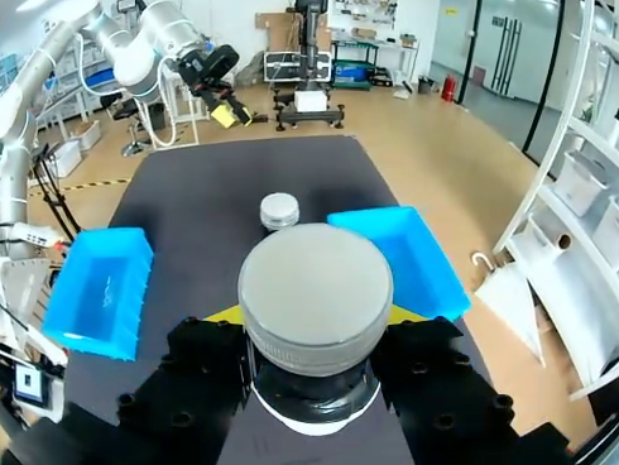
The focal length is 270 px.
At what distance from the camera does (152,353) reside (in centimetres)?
32.8

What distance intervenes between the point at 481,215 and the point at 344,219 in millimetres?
1754

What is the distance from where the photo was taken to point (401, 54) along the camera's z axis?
3.629 m

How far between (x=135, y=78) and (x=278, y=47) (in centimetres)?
354.2

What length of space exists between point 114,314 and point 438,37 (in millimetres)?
5292

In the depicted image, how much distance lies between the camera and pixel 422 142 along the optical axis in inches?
95.37

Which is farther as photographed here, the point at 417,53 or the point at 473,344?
the point at 417,53

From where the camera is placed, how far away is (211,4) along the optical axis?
8.607 feet

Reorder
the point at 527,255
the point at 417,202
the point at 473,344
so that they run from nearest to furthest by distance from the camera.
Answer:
the point at 473,344
the point at 527,255
the point at 417,202

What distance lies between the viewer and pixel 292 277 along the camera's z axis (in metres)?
0.073

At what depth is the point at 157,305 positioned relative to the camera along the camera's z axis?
1.270 ft

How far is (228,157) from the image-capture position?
70.2 centimetres

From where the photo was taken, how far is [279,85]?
10.503ft

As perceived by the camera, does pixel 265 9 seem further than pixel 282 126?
Yes

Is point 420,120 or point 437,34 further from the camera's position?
point 437,34

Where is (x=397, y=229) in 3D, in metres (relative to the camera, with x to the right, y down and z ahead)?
(0.169, -0.004, 0.498)

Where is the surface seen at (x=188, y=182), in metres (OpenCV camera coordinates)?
(-0.305, -0.119, 0.617)

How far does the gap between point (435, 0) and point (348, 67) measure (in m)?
2.214

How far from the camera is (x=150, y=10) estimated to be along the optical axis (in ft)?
1.147

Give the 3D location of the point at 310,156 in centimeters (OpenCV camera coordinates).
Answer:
(0.1, -21.1, 71.9)

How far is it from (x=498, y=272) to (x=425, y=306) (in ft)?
3.748

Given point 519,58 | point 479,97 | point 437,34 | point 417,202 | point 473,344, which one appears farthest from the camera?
point 437,34

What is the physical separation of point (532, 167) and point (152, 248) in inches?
138.08
